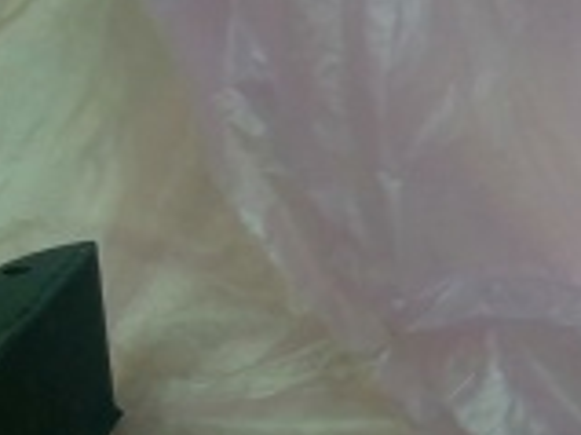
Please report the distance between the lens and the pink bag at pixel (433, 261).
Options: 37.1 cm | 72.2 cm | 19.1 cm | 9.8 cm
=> 9.8 cm
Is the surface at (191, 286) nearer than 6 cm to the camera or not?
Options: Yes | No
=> No
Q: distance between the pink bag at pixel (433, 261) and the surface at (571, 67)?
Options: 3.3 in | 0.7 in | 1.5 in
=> 1.5 in
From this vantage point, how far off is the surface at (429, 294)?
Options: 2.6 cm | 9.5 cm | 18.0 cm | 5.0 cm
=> 9.5 cm
